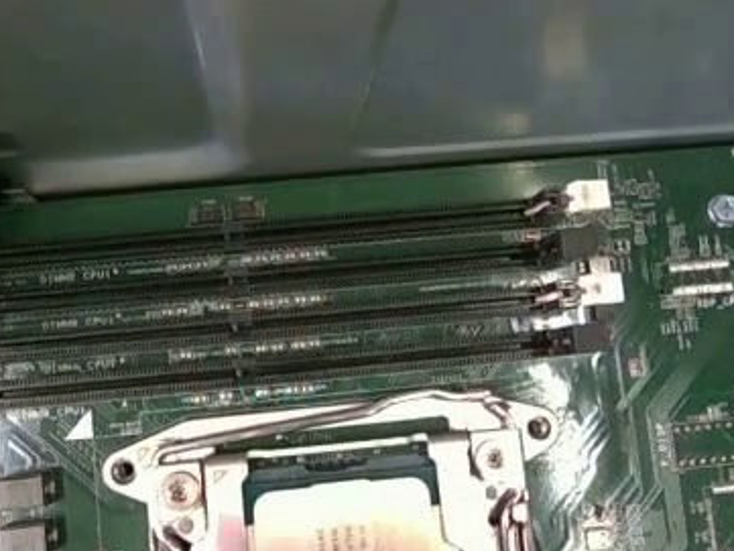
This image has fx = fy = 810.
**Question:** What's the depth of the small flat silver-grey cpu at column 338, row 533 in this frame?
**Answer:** Approx. 17.1 cm.

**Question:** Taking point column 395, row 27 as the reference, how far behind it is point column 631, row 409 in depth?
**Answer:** Approx. 6.9 cm.

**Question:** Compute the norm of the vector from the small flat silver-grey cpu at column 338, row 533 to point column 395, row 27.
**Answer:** Approx. 10.5 cm.

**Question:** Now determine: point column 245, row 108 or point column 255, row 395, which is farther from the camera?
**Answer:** Point column 255, row 395.

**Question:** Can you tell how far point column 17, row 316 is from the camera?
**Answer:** Approx. 17.4 cm.

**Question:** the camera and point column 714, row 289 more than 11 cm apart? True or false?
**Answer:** True.

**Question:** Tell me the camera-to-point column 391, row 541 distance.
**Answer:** Approx. 17.3 cm.

